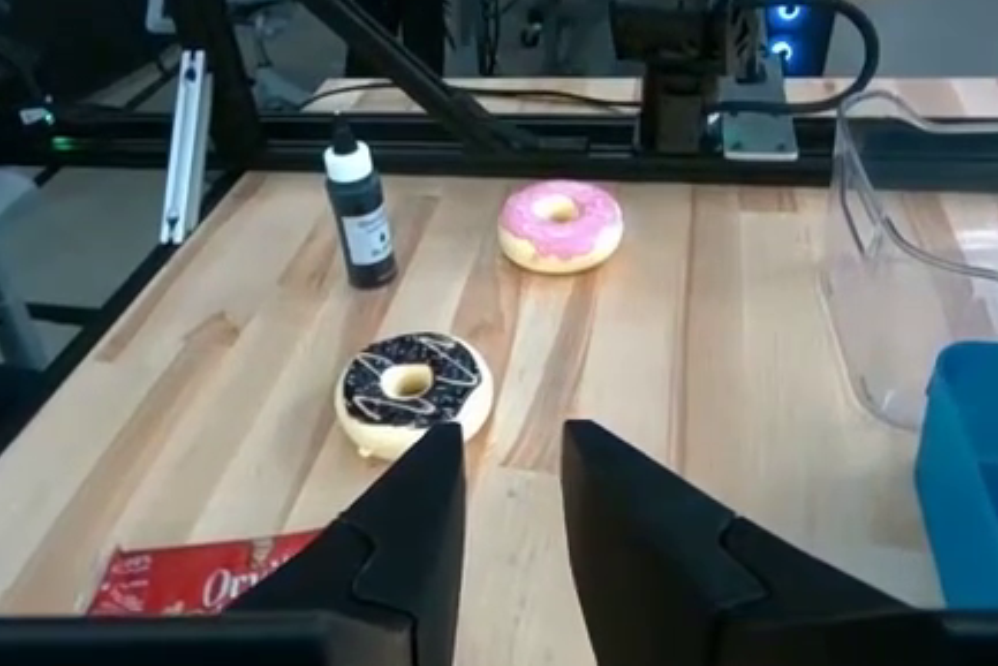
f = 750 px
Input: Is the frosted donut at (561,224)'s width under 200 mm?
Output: Yep.
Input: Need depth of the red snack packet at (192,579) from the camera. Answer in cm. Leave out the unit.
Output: 33.3
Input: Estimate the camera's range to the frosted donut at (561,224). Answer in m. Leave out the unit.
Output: 0.490
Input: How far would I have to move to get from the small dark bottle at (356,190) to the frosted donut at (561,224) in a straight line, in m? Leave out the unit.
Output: 0.135
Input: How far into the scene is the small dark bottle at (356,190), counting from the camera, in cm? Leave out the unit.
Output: 45.4
